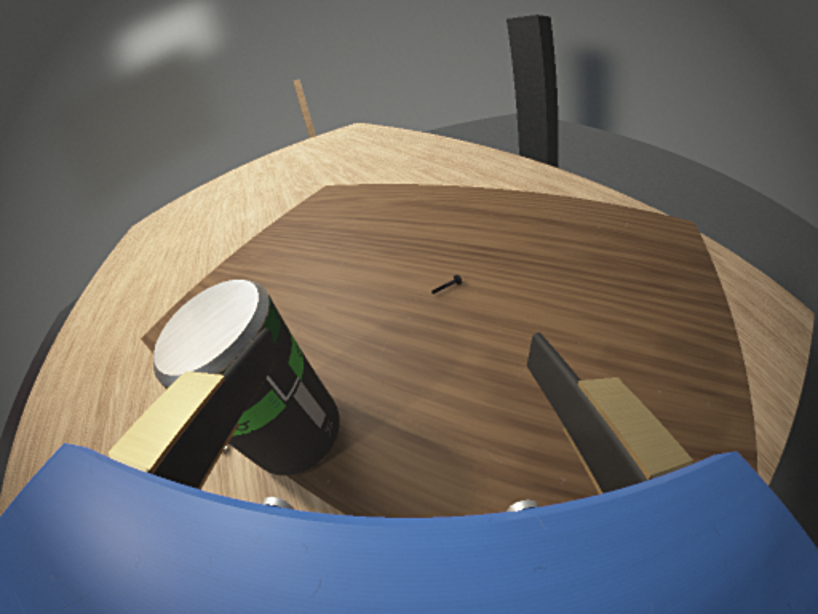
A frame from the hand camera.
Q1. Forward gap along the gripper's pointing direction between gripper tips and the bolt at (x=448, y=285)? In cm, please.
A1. 17.1cm.

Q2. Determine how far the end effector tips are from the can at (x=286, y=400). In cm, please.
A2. 7.3cm.

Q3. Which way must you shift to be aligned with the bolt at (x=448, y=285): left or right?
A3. Right.

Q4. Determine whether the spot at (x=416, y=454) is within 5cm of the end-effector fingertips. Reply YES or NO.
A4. NO.

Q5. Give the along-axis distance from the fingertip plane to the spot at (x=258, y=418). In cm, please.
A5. 0.7cm.

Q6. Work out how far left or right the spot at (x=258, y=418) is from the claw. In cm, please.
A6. 7.0cm left.

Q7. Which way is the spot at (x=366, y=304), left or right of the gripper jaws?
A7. Left.

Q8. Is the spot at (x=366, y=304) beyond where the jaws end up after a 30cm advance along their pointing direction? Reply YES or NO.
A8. NO.

